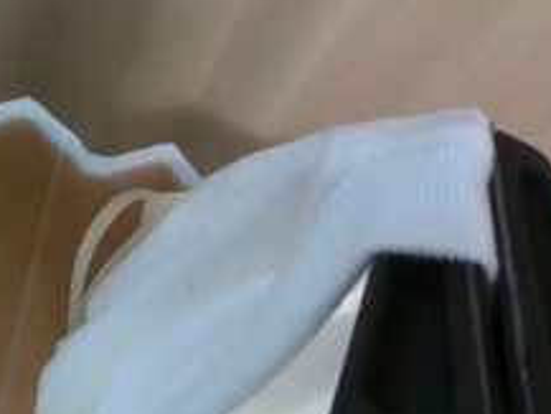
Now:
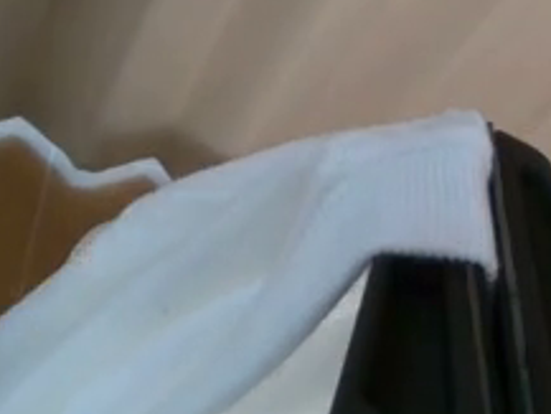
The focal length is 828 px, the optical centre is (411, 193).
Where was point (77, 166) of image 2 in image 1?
[90, 150]
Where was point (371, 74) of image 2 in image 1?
[412, 37]
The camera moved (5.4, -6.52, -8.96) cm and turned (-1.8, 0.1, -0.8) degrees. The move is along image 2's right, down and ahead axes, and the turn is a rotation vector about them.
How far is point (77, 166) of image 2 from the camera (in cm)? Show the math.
Match in image 1: (90, 150)
Lens distortion: small
Without the rotation = (90, 150) rotated by (1.8, -0.1, 0.8) degrees = (88, 119)
Parallax in y = 119 - 166 = -47 px
Pixels from centre = 119 - 193 = -74 px
Depth = (focal length * move down - pixels from centre * move ahead) / parallax = (828 * (-6.52) - (-74) * (-8.96)) / (-47) = (-5398.56 - 663.04) / (-47) = -6061.6 / (-47) = 129.0 cm
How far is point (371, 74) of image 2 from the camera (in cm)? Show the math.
Match in image 1: (412, 37)
Lens distortion: small
Without the rotation = (412, 37) rotated by (1.8, -0.1, 0.8) degrees = (413, 10)
Parallax in y = 10 - 74 = -64 px
Pixels from centre = 10 - 193 = -183 px
Depth = (focal length * move down - pixels from centre * move ahead) / parallax = (828 * (-6.52) - (-183) * (-8.96)) / (-64) = (-5398.56 - 1639.68) / (-64) = -7038.24 / (-64) = 110.0 cm
